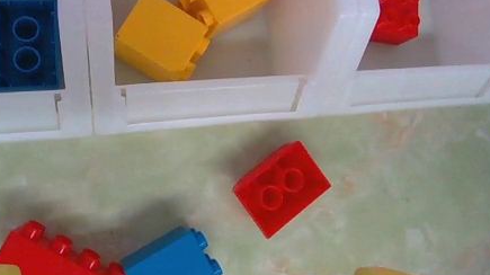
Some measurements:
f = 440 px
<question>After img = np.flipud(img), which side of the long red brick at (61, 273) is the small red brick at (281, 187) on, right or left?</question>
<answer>right</answer>
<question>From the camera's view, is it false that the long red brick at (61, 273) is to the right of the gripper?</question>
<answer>yes</answer>
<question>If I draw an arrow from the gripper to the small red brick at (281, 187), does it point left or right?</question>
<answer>right</answer>
